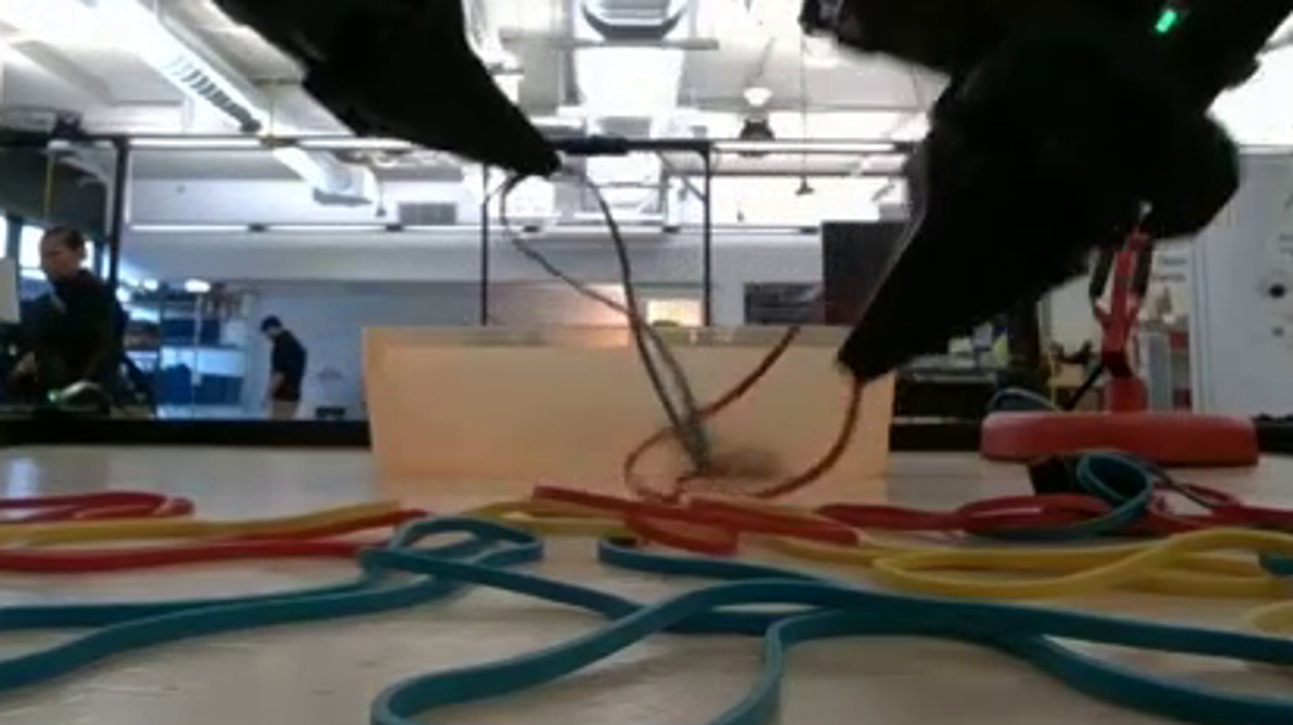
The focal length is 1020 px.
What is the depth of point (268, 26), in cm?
38.7
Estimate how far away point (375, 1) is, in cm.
35.1
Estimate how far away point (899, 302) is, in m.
0.313
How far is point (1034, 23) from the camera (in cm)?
23.3
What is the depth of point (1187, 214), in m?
0.225
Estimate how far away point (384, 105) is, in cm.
37.7
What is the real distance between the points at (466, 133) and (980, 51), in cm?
18.7
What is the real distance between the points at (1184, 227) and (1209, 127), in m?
0.022
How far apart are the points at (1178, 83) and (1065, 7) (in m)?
0.030
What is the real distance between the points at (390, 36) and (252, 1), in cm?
5.8
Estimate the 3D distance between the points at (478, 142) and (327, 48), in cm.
8.5
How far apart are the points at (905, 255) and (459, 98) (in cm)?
17.9
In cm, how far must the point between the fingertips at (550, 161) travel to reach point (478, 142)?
3.1
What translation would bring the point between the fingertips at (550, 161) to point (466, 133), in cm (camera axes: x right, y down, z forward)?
-3.1, -0.9, -1.7
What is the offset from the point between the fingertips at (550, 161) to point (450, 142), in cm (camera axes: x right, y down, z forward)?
-4.0, -0.7, -0.1
